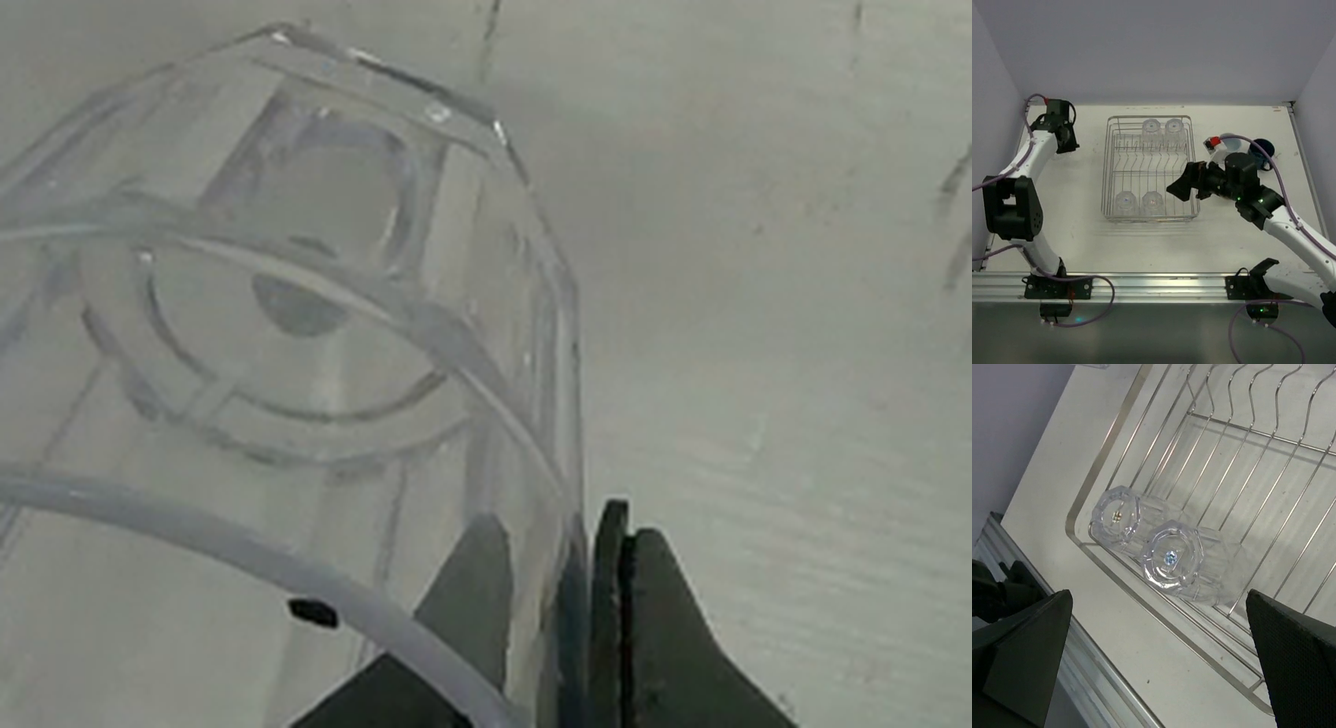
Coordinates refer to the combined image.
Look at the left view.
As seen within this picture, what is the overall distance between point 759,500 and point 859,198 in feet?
0.19

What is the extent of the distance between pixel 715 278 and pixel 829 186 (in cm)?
2.6

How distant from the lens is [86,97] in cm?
25.9

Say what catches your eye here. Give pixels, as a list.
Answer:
- clear tumbler (138,360)

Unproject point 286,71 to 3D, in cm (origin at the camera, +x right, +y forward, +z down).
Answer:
(-3.4, 25.3, -5.0)

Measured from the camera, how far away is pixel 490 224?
255 millimetres

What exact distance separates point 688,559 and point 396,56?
0.343 feet

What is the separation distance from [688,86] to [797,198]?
0.088 ft

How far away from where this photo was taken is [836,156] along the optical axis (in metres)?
0.24

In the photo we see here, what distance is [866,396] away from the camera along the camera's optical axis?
254 mm

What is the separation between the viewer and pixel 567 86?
0.25 m

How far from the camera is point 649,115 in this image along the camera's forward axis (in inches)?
9.74

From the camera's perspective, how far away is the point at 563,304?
257 mm

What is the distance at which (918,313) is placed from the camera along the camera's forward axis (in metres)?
0.25

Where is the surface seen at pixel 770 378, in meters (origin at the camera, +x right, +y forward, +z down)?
(0.051, 0.256, 0.003)
